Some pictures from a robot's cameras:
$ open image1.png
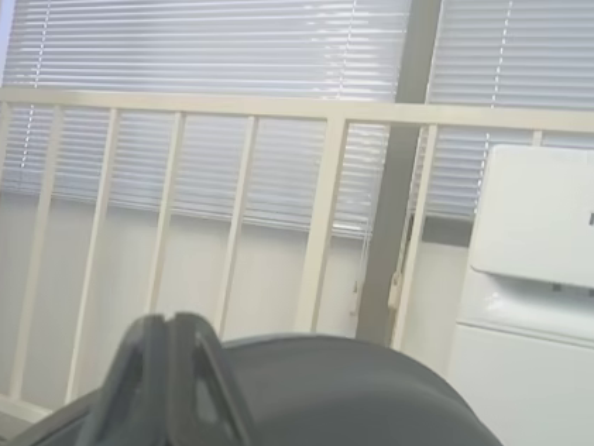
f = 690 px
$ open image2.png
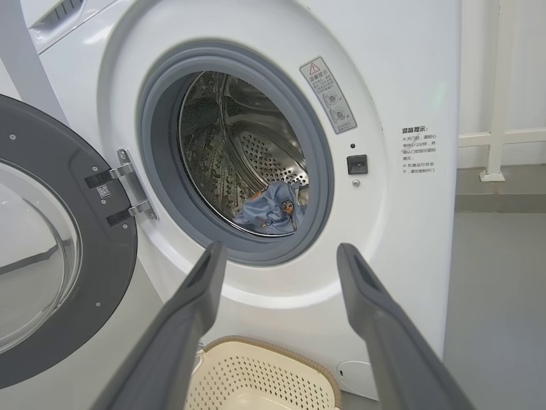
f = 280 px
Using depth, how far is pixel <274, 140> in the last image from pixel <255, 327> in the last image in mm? approx 421 millimeters
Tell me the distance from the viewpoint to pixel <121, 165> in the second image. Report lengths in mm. I'd estimate 467 millimeters.
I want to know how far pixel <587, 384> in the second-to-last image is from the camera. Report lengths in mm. Maybe 442 millimeters.
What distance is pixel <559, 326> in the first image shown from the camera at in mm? I'd estimate 451 millimeters.
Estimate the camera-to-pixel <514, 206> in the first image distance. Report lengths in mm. Depth: 470 millimeters.
